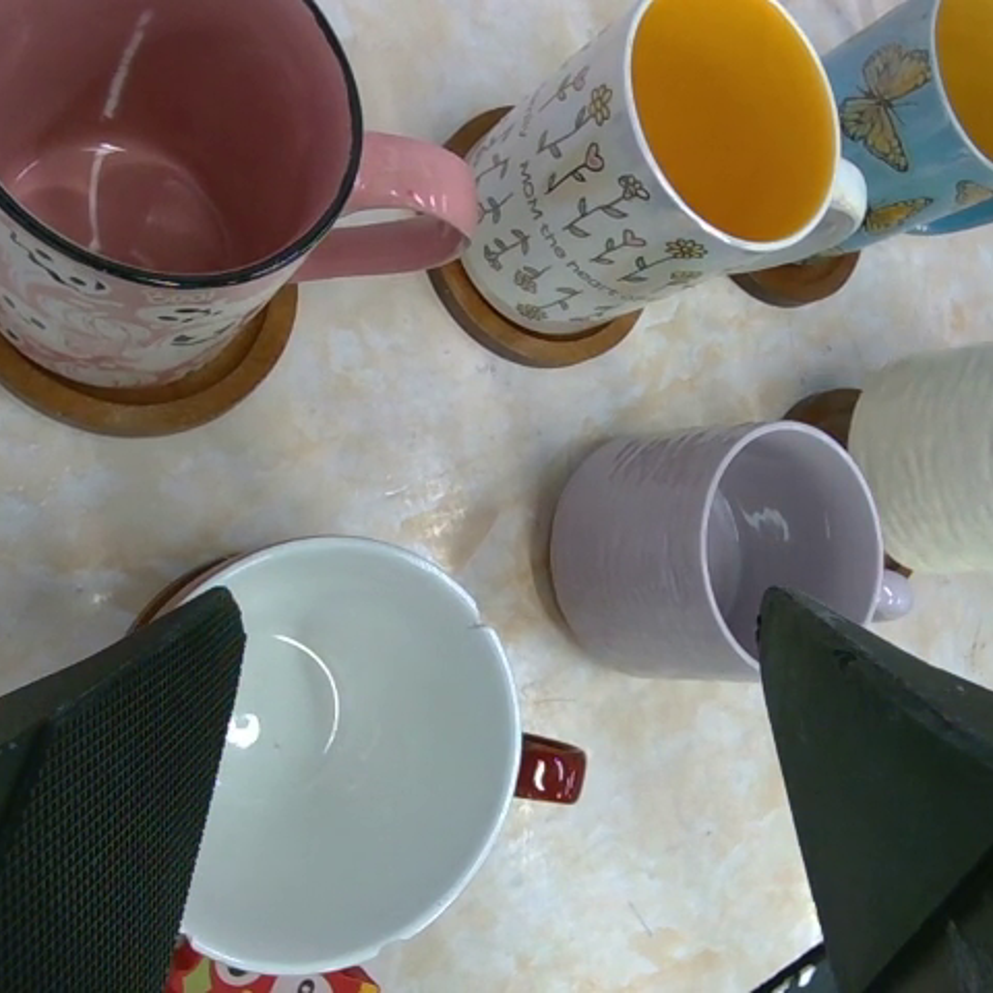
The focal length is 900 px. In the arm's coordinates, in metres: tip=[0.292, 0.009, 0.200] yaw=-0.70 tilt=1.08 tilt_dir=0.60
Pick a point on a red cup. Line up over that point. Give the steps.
Red cup: at (342, 807)
Spot straight below the gripper: (284, 619)
Error right in the image ≈ 0.018 m
Error up in the image ≈ -0.057 m
Image right, in the arm's axes = (cos(yaw), sin(yaw)) = (cos(-0.70), sin(-0.70)) = (0.765, -0.644)
Image up, in the arm's axes = (-sin(yaw), cos(yaw)) = (0.644, 0.765)
Move = error right × image right + error up × image up = 0.018 × (0.765, -0.644) + (-0.057) × (0.644, 0.765) = (-0.023, -0.055) m
New position = tip + move = (0.292, 0.009) + (-0.023, -0.055) = (0.269, -0.046) m
Length of the move = √((-0.023)² + (-0.055)²) = 0.060 m
Lined up before moving (within 0.02 m)? 0.060 ≥ 0.02, so no
